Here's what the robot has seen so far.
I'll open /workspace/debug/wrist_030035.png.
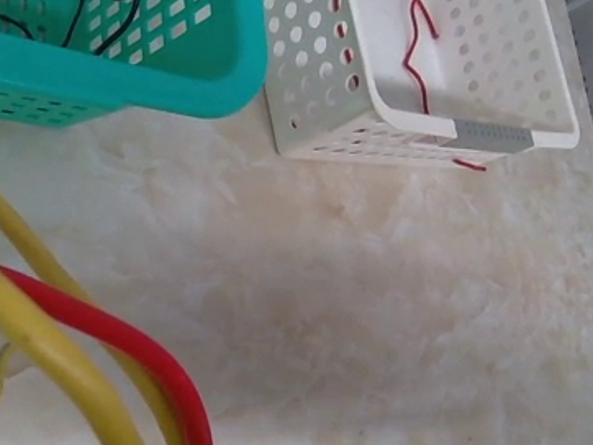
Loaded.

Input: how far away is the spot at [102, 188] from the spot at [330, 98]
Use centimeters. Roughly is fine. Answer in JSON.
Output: {"estimate_cm": 13}
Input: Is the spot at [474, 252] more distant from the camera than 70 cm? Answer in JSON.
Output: {"estimate": false}
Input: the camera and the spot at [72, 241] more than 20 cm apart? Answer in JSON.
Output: {"estimate": true}
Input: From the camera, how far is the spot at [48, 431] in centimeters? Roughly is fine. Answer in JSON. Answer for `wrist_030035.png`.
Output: {"estimate_cm": 25}
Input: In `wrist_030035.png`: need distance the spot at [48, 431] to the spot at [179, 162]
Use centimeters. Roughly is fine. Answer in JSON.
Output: {"estimate_cm": 15}
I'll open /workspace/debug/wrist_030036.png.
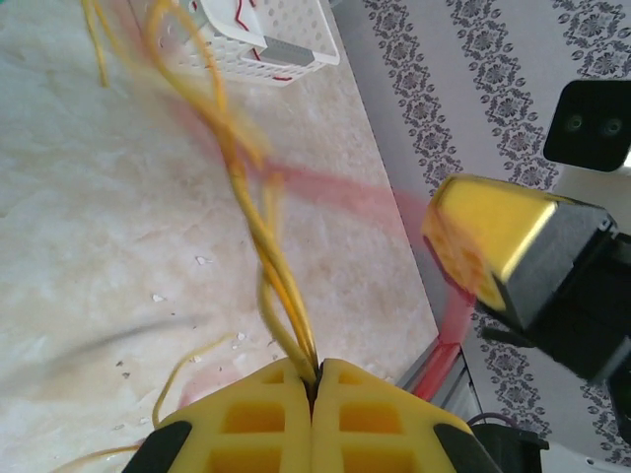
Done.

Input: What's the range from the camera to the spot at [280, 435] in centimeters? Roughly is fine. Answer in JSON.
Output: {"estimate_cm": 6}
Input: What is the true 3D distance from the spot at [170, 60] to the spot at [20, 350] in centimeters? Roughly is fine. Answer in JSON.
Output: {"estimate_cm": 25}
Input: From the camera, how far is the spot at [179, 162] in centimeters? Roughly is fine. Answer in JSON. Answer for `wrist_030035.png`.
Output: {"estimate_cm": 34}
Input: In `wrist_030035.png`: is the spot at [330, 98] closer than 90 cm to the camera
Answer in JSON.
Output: {"estimate": true}
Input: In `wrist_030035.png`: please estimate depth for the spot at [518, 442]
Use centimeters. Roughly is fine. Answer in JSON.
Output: {"estimate_cm": 47}
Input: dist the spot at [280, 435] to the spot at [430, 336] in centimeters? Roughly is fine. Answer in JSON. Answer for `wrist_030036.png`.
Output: {"estimate_cm": 62}
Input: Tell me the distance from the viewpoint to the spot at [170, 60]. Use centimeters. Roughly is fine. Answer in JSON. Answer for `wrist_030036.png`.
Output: {"estimate_cm": 33}
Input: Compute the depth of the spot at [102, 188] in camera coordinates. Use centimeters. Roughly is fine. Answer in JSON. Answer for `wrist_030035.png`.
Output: {"estimate_cm": 30}
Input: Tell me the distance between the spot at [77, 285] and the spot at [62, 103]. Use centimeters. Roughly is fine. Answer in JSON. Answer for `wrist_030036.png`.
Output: {"estimate_cm": 13}
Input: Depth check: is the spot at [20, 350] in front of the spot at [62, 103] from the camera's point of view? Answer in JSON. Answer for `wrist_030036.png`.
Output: {"estimate": true}
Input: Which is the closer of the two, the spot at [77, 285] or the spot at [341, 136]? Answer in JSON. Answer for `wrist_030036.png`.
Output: {"estimate": "spot at [77, 285]"}
